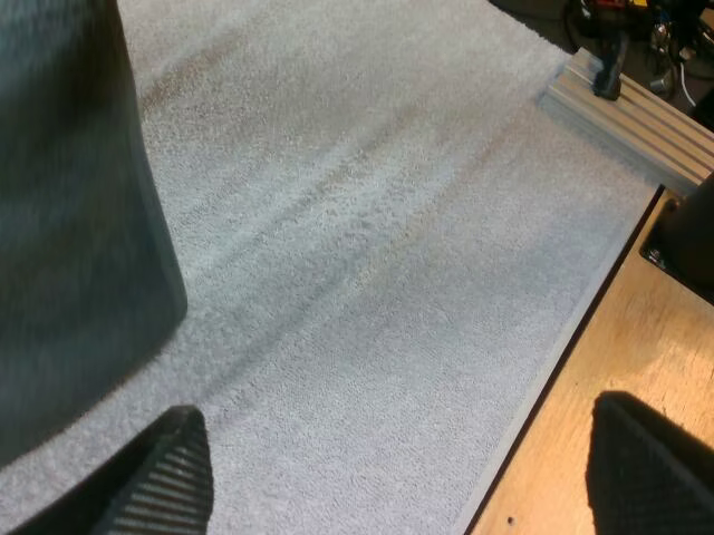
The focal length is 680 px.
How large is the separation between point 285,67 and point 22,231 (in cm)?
23.3

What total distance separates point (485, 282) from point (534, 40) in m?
0.28

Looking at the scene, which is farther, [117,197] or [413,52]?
[413,52]

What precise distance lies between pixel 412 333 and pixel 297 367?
3.00 inches

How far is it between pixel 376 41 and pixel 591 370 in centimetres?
31.3

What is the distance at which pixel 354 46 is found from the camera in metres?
0.55

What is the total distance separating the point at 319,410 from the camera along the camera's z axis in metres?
0.38

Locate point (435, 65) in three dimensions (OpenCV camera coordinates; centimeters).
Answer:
(5.3, -17.7, 56.2)

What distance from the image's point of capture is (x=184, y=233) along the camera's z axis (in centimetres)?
41.6

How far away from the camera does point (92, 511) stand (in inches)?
2.77

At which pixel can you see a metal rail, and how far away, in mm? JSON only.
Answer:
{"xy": [636, 117], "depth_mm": 563}

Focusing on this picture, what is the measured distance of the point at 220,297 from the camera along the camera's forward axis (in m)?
0.40

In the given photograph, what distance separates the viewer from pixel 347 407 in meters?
0.38

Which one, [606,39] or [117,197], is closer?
[117,197]

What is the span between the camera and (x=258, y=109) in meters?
0.49

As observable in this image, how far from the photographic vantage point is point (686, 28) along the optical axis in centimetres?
114.9

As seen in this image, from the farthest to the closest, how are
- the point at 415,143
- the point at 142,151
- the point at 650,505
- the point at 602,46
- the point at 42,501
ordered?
the point at 602,46, the point at 415,143, the point at 142,151, the point at 42,501, the point at 650,505

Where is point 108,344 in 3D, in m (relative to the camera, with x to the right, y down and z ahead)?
(-0.140, 0.035, 0.366)
